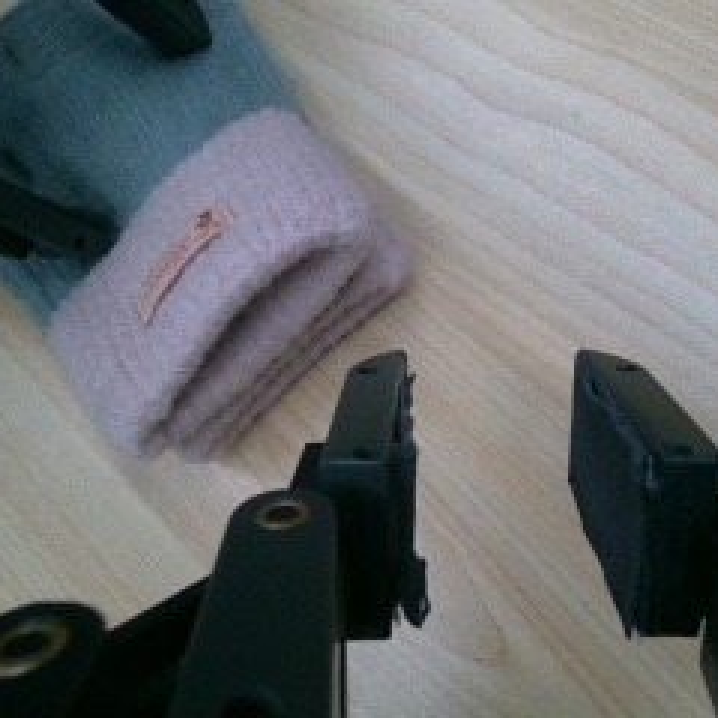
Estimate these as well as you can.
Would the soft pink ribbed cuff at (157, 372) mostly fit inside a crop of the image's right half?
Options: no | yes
no

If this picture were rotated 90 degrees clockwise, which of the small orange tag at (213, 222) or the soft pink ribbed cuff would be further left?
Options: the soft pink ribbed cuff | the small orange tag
the soft pink ribbed cuff

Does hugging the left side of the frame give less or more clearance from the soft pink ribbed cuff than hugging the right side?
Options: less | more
less

